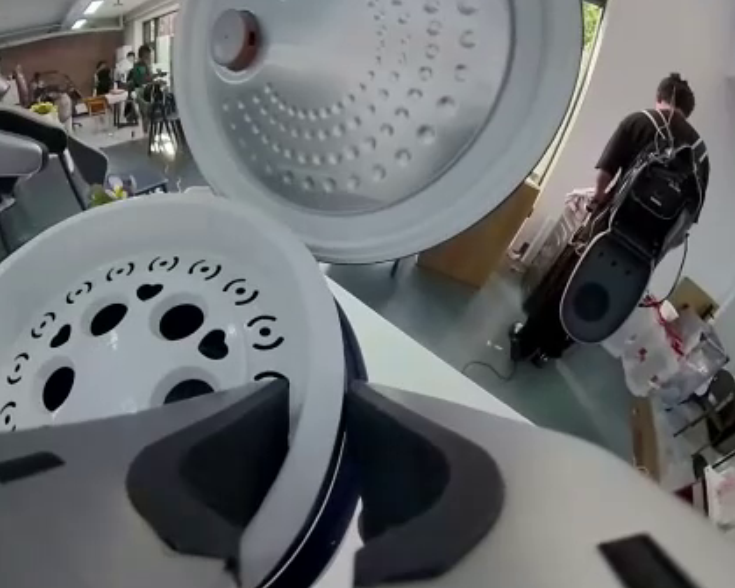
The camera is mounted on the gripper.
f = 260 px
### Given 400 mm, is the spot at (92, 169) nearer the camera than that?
no

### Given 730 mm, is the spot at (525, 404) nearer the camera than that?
no

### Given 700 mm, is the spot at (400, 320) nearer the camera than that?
no

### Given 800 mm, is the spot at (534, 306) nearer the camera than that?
no

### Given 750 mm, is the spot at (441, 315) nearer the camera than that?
no

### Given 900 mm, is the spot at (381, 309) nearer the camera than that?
no

